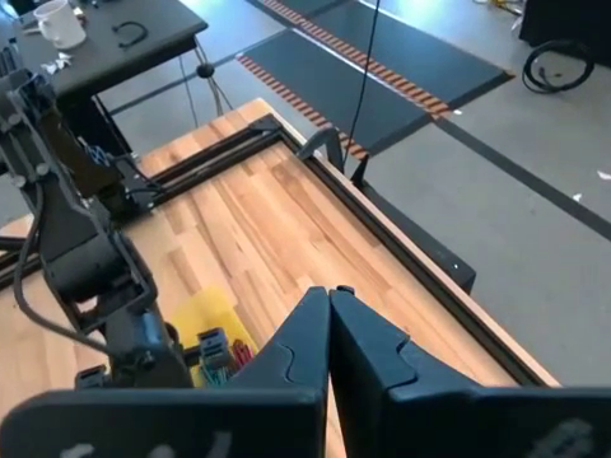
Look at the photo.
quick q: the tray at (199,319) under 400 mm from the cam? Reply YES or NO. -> NO
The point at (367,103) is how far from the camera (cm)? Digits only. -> 240.7
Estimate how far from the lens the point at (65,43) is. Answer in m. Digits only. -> 1.060
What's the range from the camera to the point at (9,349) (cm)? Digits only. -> 69.8
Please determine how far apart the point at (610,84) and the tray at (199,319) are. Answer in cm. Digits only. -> 249.2
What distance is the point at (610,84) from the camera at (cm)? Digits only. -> 217.8
